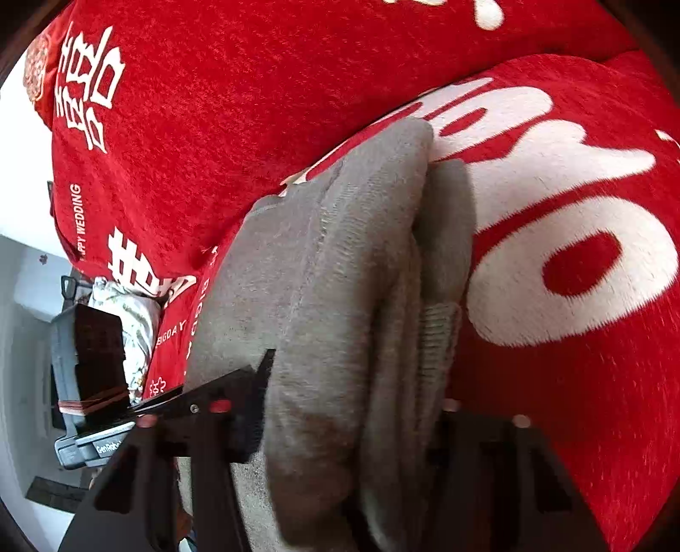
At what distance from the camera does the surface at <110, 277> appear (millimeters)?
Around 690 millimeters.
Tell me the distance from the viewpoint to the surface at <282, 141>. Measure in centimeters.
I'd estimate 23.4 centimeters.
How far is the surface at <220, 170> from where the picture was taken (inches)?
Somewhere near 10.3 inches.
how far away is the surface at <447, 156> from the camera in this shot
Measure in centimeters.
Depth: 14.8 centimeters.
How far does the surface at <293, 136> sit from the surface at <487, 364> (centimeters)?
About 25.5 centimeters.
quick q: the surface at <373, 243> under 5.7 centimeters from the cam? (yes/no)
no
